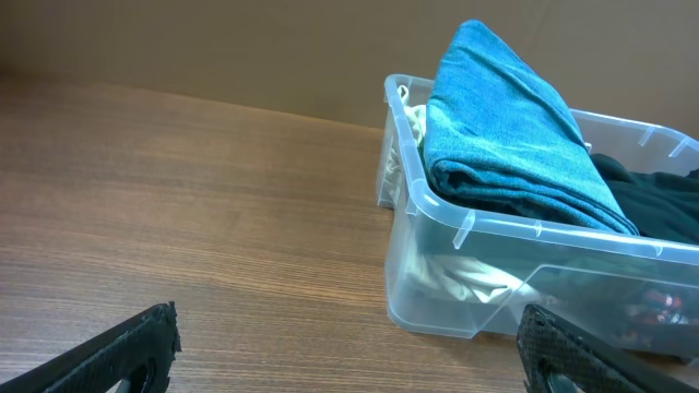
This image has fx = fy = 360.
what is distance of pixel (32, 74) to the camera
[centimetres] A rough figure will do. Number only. 55
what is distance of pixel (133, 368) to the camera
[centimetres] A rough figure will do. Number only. 8
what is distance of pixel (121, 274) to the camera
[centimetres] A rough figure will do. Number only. 29
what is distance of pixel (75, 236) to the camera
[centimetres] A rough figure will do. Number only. 31
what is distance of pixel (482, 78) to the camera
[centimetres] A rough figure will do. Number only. 36
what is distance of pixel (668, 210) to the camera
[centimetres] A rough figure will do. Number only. 32
